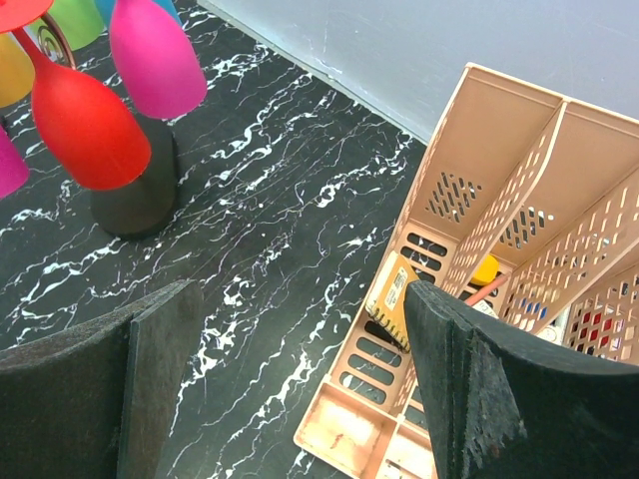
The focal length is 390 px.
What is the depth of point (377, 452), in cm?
39.8
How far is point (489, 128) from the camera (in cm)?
36.0
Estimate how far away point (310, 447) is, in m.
0.431
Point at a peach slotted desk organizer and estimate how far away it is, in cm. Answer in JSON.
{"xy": [526, 180], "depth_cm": 31.2}
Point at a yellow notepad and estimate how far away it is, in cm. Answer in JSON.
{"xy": [384, 301], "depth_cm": 43.3}
